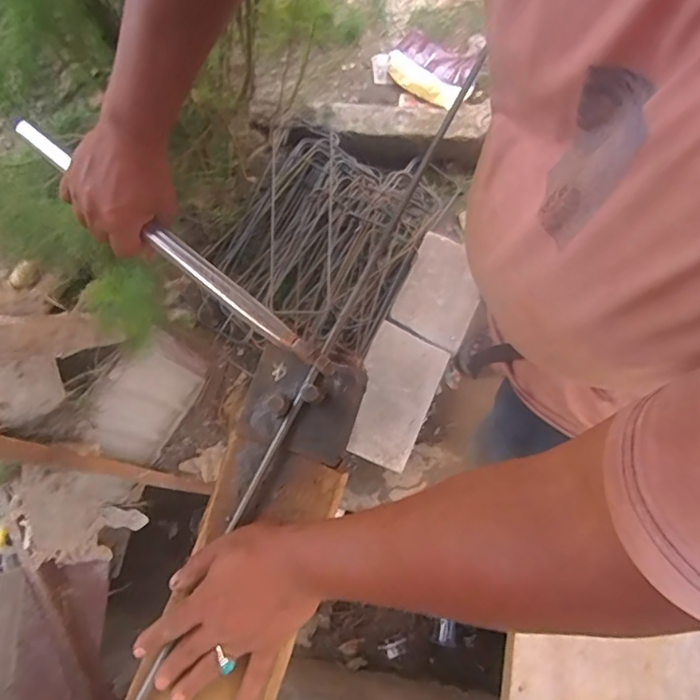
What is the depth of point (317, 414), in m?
0.44
